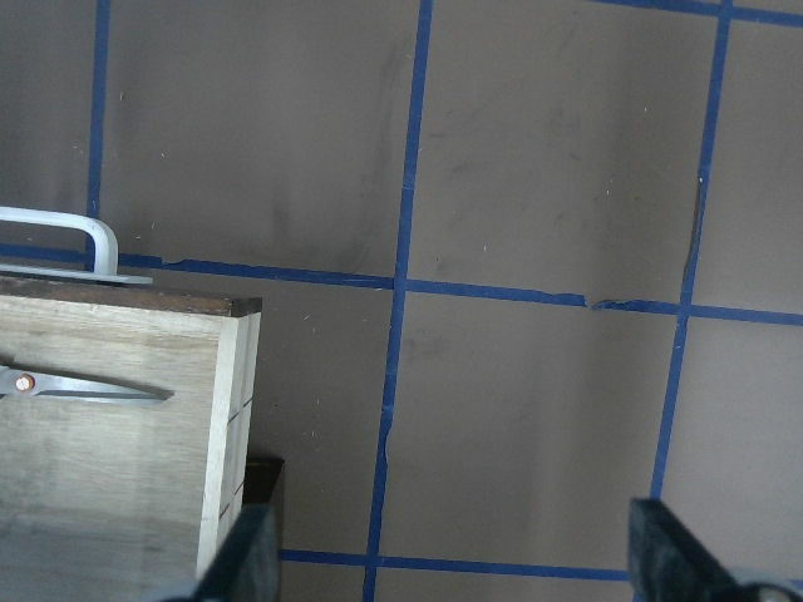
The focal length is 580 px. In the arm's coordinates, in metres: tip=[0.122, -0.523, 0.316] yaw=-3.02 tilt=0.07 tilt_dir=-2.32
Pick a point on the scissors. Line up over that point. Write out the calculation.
Scissors: at (18, 381)
Spot straight below the gripper: (401, 351)
Gap right in the image ≈ -0.231 m
Gap up in the image ≈ 0.007 m (as if seen from straight overhead; perspective puts the point's pixel below the landing spot)
Image right, in the arm's axes = (cos(yaw), sin(yaw)) = (cos(-3.02), sin(-3.02)) = (-0.993, -0.121)
Image up, in the arm's axes = (-sin(yaw), cos(yaw)) = (0.121, -0.993)
Move = gap right · image right + gap up · image up = -0.231 · (-0.993, -0.121) + 0.007 · (0.121, -0.993) = (0.230, 0.021) m
New position = tip + move = (0.122, -0.523) + (0.230, 0.021) = (0.352, -0.502) m
Length of the move = √(0.230² + 0.021²) = 0.231 m
Already lined up (within 0.02 m)? 0.231 ≥ 0.02, so no
